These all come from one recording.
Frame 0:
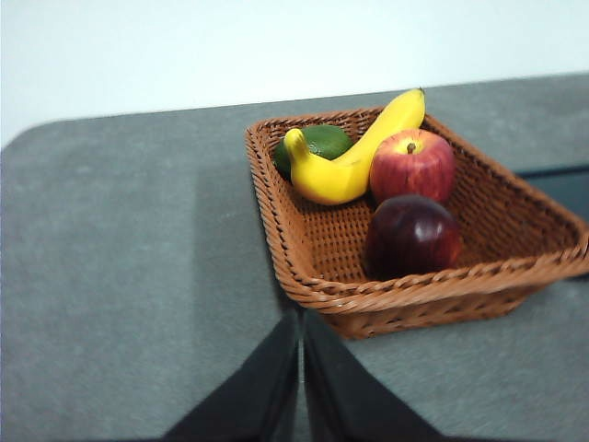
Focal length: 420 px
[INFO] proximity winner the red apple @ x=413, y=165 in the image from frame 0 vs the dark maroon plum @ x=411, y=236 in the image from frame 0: The dark maroon plum.
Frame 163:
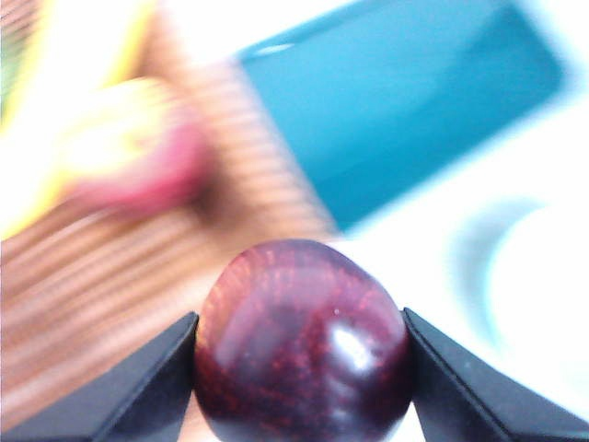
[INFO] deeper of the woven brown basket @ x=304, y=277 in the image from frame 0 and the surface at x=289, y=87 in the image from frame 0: The surface at x=289, y=87 in the image from frame 0.
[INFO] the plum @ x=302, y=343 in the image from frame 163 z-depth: 97mm.
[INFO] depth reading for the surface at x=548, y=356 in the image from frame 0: 254mm.
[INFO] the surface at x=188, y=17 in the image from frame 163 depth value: 243mm.
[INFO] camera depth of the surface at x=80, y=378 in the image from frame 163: 244mm.
